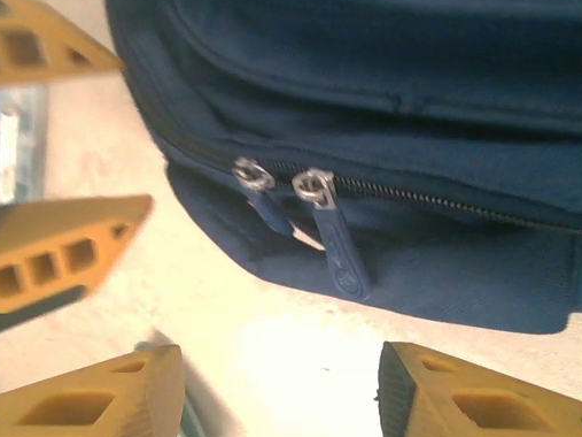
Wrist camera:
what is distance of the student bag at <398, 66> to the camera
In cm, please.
13.5
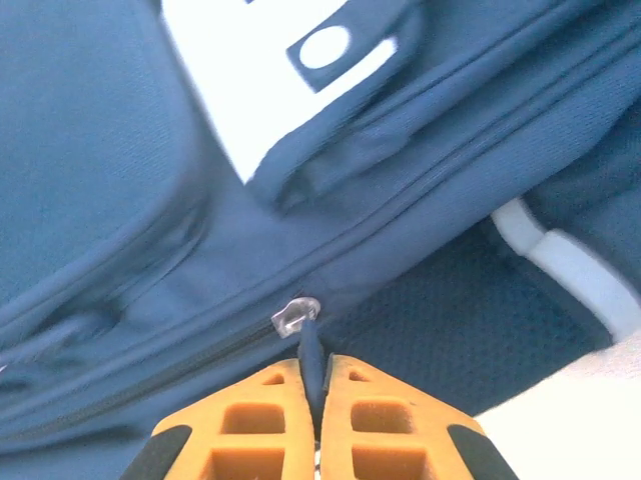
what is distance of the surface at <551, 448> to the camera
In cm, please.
13.7
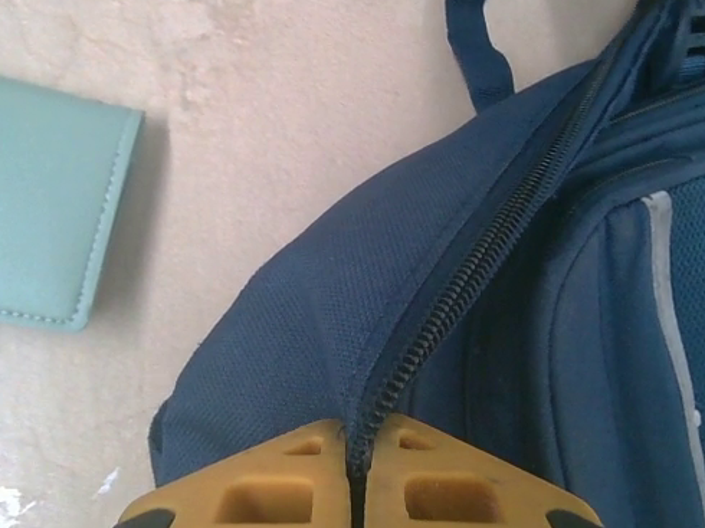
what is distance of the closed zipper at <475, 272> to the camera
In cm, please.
9.3
